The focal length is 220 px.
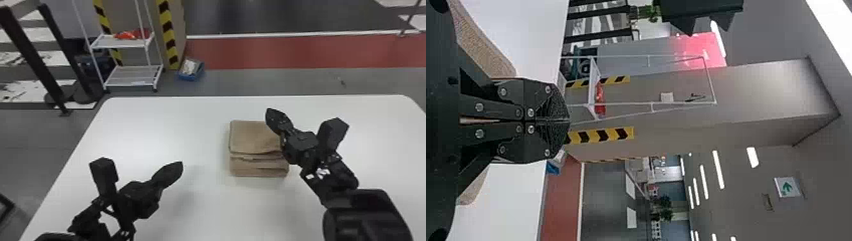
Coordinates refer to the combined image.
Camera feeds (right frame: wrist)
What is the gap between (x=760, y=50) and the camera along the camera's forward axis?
328.3 centimetres

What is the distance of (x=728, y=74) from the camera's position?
7.433 ft

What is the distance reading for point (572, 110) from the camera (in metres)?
2.229

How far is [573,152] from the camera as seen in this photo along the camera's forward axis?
2.469 m

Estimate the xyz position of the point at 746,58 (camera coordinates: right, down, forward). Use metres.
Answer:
(1.812, -1.054, 3.755)

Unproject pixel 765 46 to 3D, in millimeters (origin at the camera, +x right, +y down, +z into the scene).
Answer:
(1770, -1052, 3120)

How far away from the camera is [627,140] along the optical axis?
7.303ft

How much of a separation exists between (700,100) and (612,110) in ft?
2.936

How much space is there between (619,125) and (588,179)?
1.502 meters

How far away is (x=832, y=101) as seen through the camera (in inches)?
79.21

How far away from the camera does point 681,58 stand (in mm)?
2438

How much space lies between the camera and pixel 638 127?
211.9cm

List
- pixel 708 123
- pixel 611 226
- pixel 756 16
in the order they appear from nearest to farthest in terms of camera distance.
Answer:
pixel 708 123 → pixel 756 16 → pixel 611 226

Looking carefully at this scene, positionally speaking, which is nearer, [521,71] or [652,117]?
[521,71]

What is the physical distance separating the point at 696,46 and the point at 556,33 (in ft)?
7.306

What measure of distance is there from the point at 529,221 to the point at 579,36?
1.970m

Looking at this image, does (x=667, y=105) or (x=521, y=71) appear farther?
(x=667, y=105)
